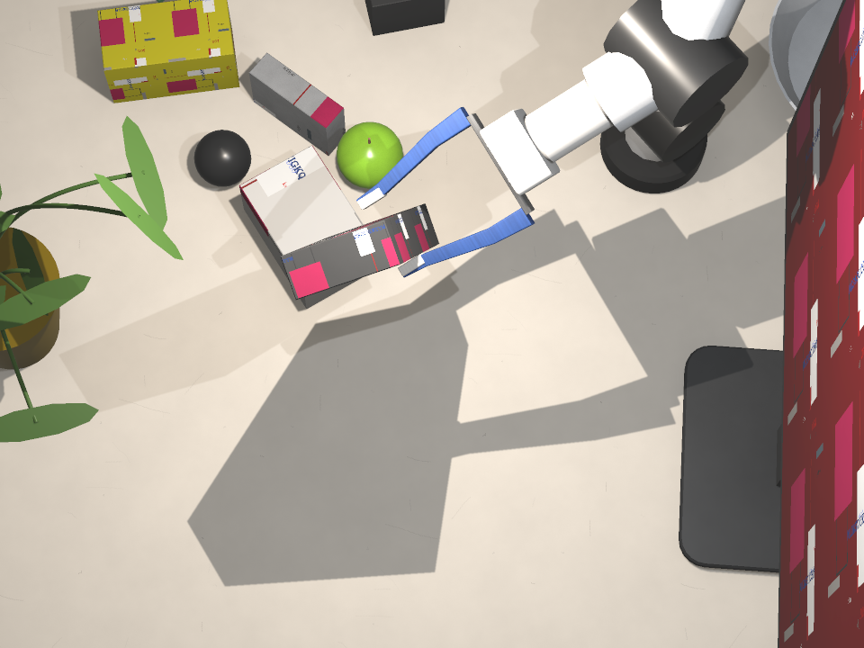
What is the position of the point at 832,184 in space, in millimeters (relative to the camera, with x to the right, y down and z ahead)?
(336, -116, 1719)

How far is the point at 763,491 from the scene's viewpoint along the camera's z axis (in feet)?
6.434

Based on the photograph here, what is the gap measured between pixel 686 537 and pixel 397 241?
474 millimetres

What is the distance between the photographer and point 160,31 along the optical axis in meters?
2.036

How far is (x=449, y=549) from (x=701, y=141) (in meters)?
0.481

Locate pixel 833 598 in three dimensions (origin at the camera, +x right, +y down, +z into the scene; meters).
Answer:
(0.310, 0.212, 1.585)

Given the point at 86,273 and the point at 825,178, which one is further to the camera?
the point at 86,273

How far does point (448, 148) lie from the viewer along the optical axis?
2083mm

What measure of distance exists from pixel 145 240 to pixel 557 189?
416 mm

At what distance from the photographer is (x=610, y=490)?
1.970m

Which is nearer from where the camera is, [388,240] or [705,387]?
[388,240]

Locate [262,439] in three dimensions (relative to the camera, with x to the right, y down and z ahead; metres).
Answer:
(-0.164, 0.112, 1.982)

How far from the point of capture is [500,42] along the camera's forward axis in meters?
2.123

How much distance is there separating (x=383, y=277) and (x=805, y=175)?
43.5 centimetres

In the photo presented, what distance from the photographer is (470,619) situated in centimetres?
192.8

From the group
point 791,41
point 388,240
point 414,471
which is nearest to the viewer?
point 388,240

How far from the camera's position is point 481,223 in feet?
6.750

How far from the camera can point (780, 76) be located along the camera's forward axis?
2073 mm

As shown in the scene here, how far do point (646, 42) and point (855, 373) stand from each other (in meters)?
0.310

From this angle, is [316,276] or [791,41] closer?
[316,276]

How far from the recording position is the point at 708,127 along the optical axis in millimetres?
1992

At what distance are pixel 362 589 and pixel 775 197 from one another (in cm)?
57.5

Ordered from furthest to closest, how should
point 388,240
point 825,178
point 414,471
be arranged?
point 414,471, point 825,178, point 388,240
